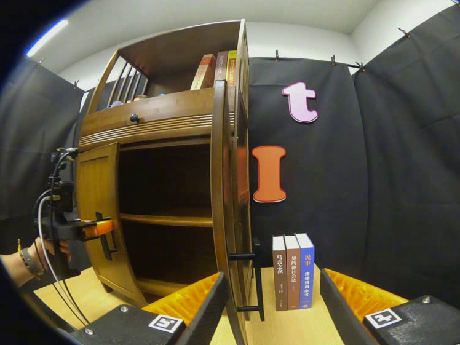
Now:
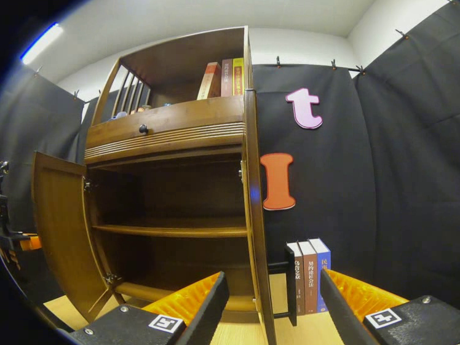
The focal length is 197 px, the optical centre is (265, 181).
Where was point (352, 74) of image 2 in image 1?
[351, 70]
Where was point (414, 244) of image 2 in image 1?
[405, 244]
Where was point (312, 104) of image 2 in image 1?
[308, 99]
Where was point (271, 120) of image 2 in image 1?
[266, 113]
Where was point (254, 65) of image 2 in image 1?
[252, 58]
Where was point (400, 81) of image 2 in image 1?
[399, 79]
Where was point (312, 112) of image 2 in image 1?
[308, 107]
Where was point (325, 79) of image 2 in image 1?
[323, 74]
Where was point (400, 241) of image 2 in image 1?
[390, 241]
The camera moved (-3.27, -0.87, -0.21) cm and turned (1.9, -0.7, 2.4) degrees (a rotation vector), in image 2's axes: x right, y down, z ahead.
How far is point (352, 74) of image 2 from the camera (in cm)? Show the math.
Match in image 1: (351, 70)
Lens distortion: too large to triangulate
Estimated depth ≈ 108.2 cm
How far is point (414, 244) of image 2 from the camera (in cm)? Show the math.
Match in image 1: (405, 244)
Lens distortion: too large to triangulate
Estimated depth ≈ 69.1 cm
